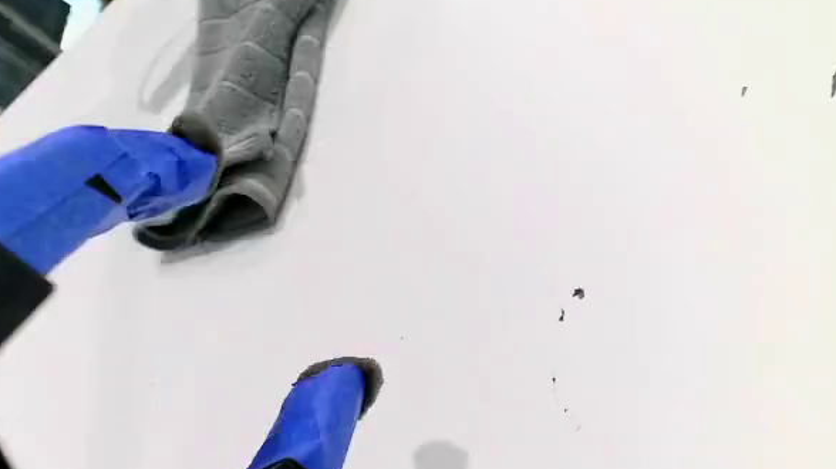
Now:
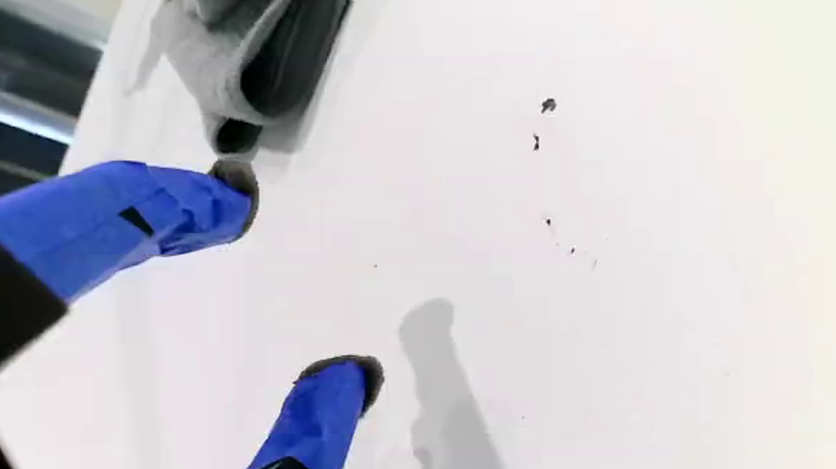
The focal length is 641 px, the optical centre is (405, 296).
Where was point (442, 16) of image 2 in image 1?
[516, 166]
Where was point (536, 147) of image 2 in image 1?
[561, 318]
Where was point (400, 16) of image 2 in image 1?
[480, 141]
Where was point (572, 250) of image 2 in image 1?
[564, 409]
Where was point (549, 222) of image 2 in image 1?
[554, 380]
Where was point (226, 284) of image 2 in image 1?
[250, 279]
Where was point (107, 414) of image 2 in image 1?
[83, 333]
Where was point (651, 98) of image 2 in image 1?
[651, 331]
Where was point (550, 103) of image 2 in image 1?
[580, 292]
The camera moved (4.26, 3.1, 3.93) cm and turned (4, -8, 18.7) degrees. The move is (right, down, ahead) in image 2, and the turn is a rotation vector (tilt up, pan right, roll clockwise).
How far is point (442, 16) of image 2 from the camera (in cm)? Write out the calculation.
Match in image 1: (516, 166)
Lens distortion: small
Corrected for the turn = (516, 166) rotated by (-4, 8, -18.7) degrees = (565, 165)
Shift in y = 165 - 16 = 149 px
Pixels from centre = 165 - 296 = -131 px
Depth = (focal length * move down - pixels from centre * move ahead) / shift = (641 * 3.1 - (-131) * 3.93) / 149 = (1987.1 - (-514.83)) / 149 = 2501.93 / 149 = 16.8 cm
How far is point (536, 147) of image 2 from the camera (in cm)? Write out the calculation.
Match in image 1: (561, 318)
Lens distortion: small
Corrected for the turn = (561, 318) rotated by (-4, 8, -18.7) degrees = (665, 296)
Shift in y = 296 - 147 = 149 px
Pixels from centre = 296 - 296 = 0 px
Depth = (focal length * move down - pixels from centre * move ahead) / shift = (641 * 3.1 - 0 * 3.93) / 149 = (1987.1 - 0) / 149 = 1987.1 / 149 = 13.3 cm
